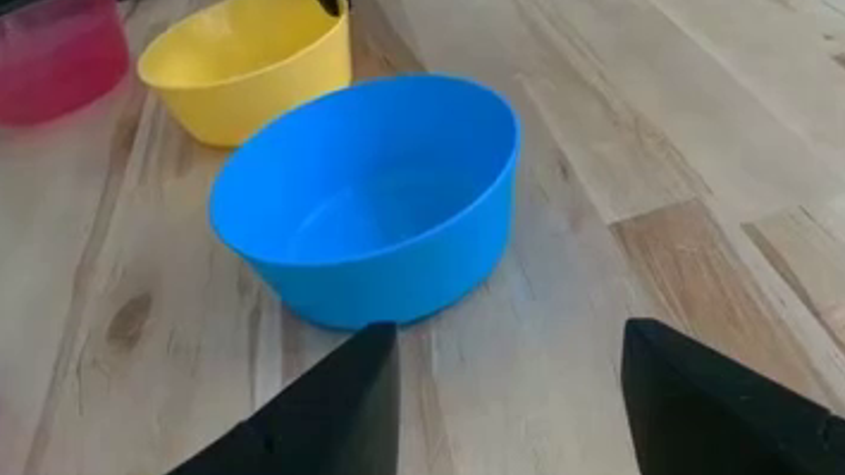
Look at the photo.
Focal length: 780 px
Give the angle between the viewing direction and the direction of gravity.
52 deg.
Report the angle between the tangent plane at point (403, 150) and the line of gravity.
20 deg.
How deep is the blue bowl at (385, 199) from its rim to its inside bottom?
44 millimeters.
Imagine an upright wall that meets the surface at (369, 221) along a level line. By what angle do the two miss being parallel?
87 deg.
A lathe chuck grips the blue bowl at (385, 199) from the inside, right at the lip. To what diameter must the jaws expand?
114 millimeters.
